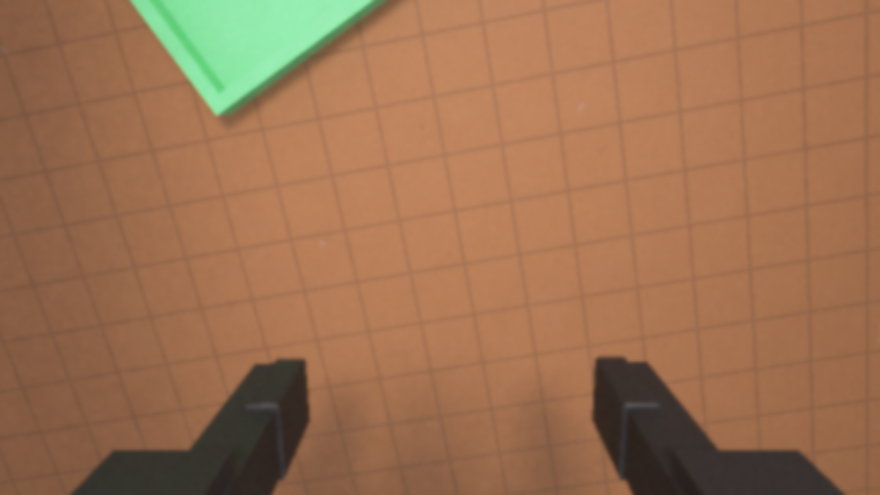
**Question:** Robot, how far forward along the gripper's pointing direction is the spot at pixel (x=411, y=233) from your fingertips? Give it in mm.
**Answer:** Approx. 117 mm

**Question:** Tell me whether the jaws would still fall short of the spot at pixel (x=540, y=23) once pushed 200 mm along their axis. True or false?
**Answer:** False

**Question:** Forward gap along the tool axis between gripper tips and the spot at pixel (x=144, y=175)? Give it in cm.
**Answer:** Approx. 11.6 cm

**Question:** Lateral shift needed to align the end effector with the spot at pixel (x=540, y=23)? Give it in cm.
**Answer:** Right: 4.3 cm

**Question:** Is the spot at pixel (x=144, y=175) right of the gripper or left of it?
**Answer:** Left

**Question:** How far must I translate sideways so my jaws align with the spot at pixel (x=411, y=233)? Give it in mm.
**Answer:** Left: 19 mm

